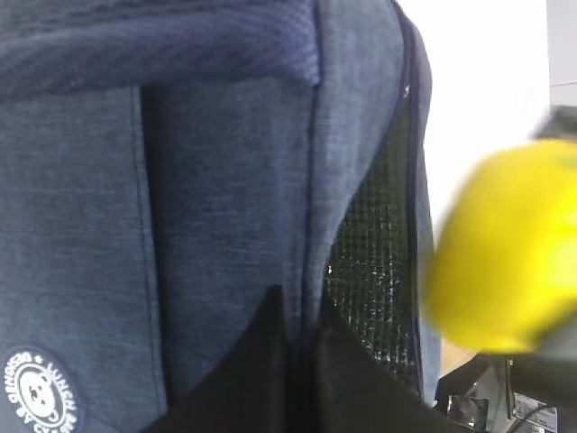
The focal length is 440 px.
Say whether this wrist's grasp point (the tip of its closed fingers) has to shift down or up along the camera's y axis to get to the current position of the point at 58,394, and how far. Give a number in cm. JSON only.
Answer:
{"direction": "down", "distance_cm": 2.7}

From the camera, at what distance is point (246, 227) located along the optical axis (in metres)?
0.11

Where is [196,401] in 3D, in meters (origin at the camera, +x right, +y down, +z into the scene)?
(-0.014, 0.031, 0.068)

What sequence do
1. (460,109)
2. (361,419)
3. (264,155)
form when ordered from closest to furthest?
(361,419) < (264,155) < (460,109)

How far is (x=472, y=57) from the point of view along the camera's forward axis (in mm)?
489

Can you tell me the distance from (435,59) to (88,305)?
1.357ft

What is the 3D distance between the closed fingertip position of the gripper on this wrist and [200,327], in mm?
26

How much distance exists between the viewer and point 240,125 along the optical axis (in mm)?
107

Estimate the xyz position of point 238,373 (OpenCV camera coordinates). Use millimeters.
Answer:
(-9, 30, 77)

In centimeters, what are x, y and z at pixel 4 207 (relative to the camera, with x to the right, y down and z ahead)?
(-8.2, 0.2, 12.9)

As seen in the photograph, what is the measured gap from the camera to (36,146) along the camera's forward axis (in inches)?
4.87

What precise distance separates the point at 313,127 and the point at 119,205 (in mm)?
60

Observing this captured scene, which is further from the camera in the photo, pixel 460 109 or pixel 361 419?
pixel 460 109

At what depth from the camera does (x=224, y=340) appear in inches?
4.68

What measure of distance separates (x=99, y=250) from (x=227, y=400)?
74 mm

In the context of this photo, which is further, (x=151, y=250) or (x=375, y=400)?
(x=151, y=250)

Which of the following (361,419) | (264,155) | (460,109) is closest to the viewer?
(361,419)

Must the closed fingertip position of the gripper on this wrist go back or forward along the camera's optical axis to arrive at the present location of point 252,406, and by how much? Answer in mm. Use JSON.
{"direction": "back", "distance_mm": 54}

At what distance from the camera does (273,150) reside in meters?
0.10

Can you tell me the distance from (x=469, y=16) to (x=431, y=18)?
0.229ft

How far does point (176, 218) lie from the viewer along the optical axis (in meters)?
0.12

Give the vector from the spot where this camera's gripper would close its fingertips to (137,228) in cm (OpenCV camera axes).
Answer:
(-4.4, -2.4, 0.1)

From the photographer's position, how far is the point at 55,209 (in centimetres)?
12.6

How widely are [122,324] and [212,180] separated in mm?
52

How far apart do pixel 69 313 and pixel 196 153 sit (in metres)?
0.06

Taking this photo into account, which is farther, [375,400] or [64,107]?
[64,107]

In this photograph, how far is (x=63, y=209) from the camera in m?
0.13
